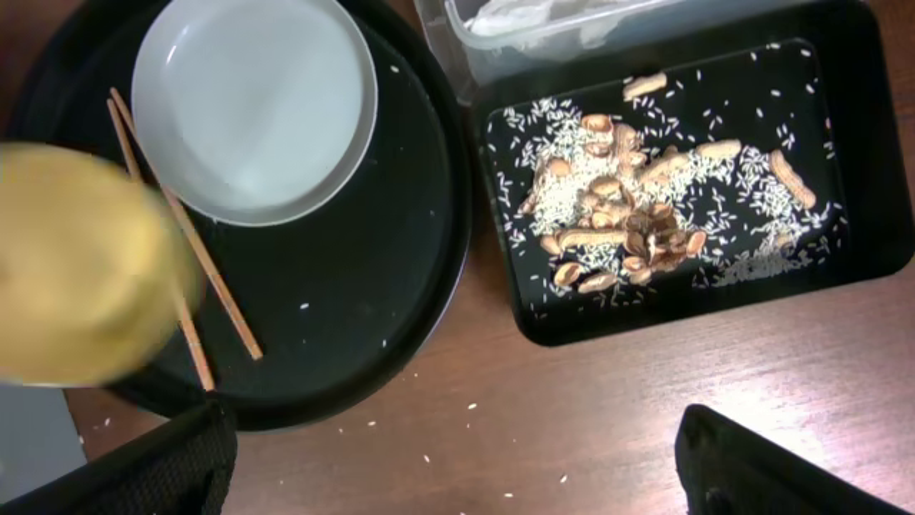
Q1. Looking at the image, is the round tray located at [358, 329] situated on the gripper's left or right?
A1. left

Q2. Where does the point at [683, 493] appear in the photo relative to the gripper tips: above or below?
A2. below

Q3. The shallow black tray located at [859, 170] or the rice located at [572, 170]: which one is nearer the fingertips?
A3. rice

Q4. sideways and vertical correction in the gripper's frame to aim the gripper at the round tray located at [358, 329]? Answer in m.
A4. 0.076 to the left and 0.131 down

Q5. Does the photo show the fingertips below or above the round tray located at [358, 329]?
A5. below

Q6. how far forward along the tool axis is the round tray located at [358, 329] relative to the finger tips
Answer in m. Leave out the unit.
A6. 0.233

